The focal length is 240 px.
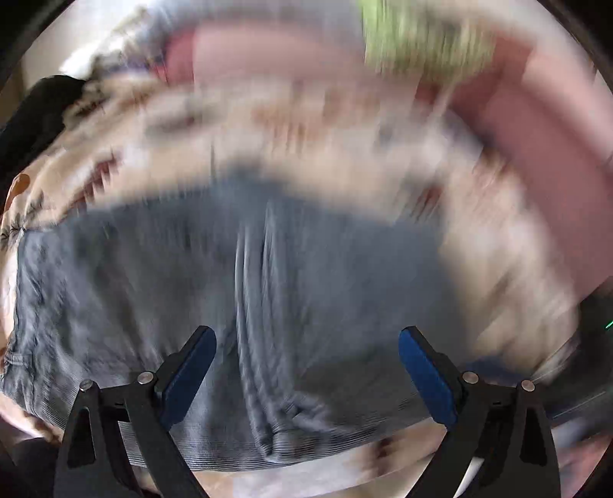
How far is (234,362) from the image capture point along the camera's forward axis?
13.0 cm

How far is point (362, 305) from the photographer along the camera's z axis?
0.166m

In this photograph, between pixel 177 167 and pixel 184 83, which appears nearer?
pixel 177 167

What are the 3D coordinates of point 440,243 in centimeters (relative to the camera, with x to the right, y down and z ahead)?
(14.8, -2.1, 22.7)

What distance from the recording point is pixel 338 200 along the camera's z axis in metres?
0.219

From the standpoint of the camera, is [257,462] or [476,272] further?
[476,272]

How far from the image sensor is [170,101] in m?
0.311

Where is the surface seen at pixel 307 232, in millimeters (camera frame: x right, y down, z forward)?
(2, -24, 184)

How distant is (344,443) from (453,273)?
0.631ft

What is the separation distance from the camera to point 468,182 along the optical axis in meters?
0.332

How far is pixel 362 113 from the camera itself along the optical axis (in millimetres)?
379

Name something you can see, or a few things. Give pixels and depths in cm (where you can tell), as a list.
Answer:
- green patterned cloth (425, 45)
- pants (268, 307): 15.5 cm

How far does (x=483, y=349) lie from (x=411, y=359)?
0.159 m

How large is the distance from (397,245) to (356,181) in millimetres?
98

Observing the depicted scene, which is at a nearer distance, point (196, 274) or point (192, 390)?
point (192, 390)

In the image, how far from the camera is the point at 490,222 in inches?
11.26

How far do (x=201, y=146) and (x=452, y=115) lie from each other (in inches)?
27.72

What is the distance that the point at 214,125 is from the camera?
274 millimetres
